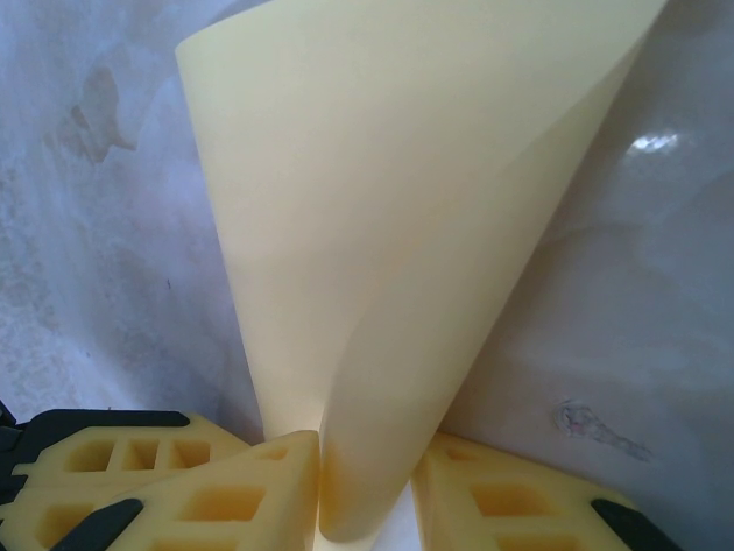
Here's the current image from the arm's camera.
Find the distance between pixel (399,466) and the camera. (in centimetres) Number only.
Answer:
9.0
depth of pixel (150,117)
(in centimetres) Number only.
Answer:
12.6
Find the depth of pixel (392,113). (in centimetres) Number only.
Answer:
7.5
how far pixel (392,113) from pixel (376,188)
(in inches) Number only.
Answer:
0.5
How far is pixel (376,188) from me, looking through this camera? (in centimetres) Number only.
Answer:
8.0
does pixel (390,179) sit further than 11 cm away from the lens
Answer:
Nope.
